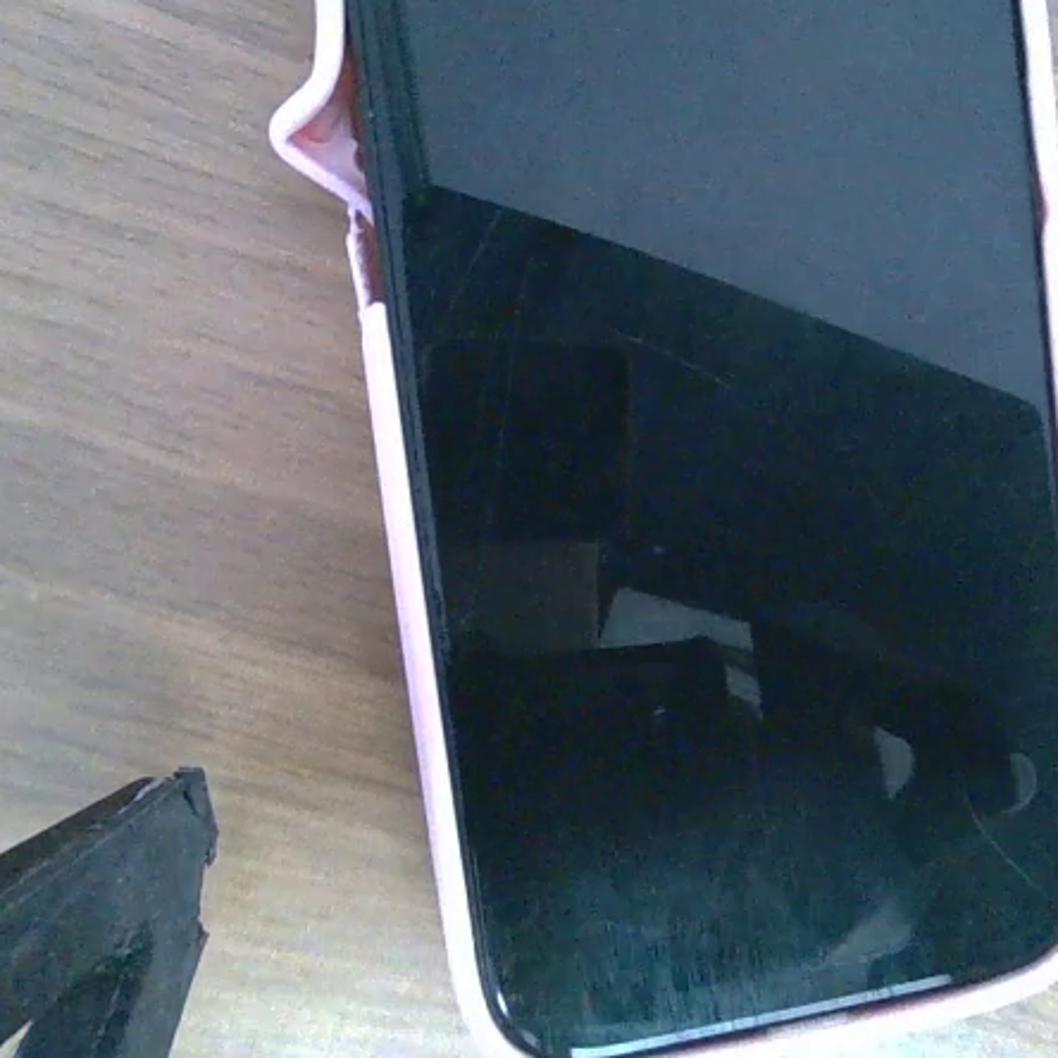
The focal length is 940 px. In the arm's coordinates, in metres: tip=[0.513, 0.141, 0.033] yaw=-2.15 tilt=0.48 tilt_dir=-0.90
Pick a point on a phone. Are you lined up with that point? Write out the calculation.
Phone: pixel (711, 194)
Going straight down, the gripper lands at: (638, 823)
Offset right in the image ~ 0.009 m
Offset up in the image ~ 0.065 m
Image right, in the arm's axes = (cos(yaw), sin(yaw)) = (cos(-2.15), sin(-2.15)) = (-0.547, -0.837)
Image up, in the arm's axes = (-sin(yaw), cos(yaw)) = (0.837, -0.547)
Move = offset right * image right + offset up * image up = 0.009 * (-0.547, -0.837) + 0.065 * (0.837, -0.547) = (0.049, -0.043) m
New position = tip + move = (0.513, 0.141) + (0.049, -0.043) = (0.562, 0.098) m
Distance to move = sqrt(0.049**2 + (-0.043)**2) = 0.065 m
Lined up (within 0.02 m)? 0.065 >= 0.02, so no
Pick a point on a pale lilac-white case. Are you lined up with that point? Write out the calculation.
Pale lilac-white case: pixel (313, 134)
Going straight down, the gripper lands at: (638, 823)
Offset right in the image ~ -0.032 m
Offset up in the image ~ 0.071 m
Image right, in the arm's axes = (cos(yaw), sin(yaw)) = (cos(-2.15), sin(-2.15)) = (-0.547, -0.837)
Image up, in the arm's axes = (-sin(yaw), cos(yaw)) = (0.837, -0.547)
Move = offset right * image right + offset up * image up = -0.032 * (-0.547, -0.837) + 0.071 * (0.837, -0.547) = (0.077, -0.012) m
New position = tip + move = (0.513, 0.141) + (0.077, -0.012) = (0.590, 0.129) m
Distance to move = sqrt(0.077**2 + (-0.012)**2) = 0.078 m
Lined up (within 0.02 m)? 0.078 >= 0.02, so no
